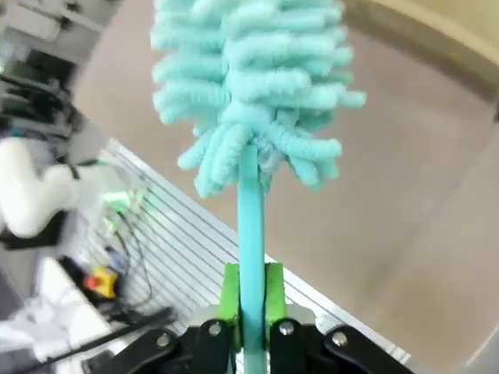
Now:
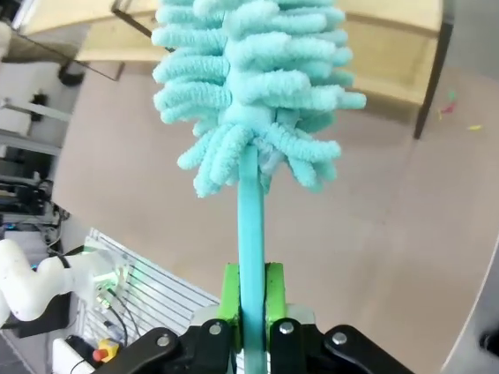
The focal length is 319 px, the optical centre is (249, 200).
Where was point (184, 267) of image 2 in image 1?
[216, 201]
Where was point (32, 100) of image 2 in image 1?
[66, 7]
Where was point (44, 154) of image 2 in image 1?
[68, 63]
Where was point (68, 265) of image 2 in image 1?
[78, 177]
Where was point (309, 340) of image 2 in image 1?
on the gripper
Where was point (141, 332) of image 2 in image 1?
[146, 266]
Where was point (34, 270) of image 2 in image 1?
[39, 179]
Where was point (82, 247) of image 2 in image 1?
[95, 161]
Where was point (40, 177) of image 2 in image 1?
[60, 85]
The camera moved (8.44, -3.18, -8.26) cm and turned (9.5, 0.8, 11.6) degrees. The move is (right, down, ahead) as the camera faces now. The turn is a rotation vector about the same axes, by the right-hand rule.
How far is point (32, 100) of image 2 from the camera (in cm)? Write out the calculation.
In image 1: (66, 7)
Lens distortion: too large to triangulate
Depth: about 259.1 cm
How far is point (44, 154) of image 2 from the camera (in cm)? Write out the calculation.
In image 1: (68, 63)
Lens distortion: too large to triangulate
Depth: about 211.0 cm
